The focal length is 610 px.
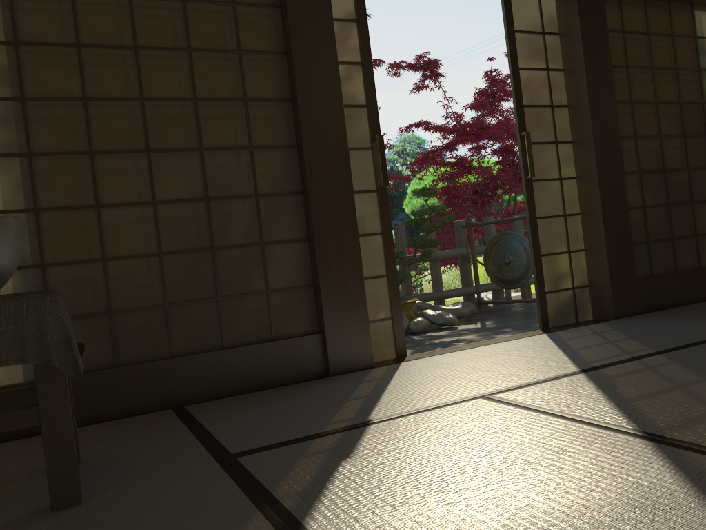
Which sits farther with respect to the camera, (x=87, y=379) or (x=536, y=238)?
(x=536, y=238)

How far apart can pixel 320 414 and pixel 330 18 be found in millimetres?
2111

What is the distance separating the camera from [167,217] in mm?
2972

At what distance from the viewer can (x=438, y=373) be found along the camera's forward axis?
290 centimetres

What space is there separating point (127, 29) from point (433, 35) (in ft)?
28.2

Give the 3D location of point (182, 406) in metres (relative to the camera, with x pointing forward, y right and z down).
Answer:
(2.85, -0.79, 0.66)

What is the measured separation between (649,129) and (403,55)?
683cm

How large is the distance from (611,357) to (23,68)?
9.71ft

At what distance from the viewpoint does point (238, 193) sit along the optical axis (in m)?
3.12

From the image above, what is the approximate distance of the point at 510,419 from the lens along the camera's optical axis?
78.3 inches

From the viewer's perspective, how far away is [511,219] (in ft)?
20.0

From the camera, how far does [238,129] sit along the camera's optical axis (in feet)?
10.3

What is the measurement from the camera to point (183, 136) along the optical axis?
302 cm

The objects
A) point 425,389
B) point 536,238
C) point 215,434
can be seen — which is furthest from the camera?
point 536,238

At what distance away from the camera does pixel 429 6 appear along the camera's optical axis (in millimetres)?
10639

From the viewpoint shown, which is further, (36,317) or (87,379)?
(87,379)

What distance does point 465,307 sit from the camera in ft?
19.0

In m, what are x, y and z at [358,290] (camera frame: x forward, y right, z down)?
(3.28, 0.03, 0.13)

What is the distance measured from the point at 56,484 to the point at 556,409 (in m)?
1.53

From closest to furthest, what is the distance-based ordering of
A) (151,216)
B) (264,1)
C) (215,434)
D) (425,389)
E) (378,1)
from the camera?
(215,434) → (425,389) → (151,216) → (264,1) → (378,1)

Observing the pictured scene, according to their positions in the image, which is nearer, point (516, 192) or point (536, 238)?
point (536, 238)

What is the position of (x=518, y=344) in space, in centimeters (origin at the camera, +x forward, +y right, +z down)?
(345, 94, 45)

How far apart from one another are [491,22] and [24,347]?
1065 centimetres
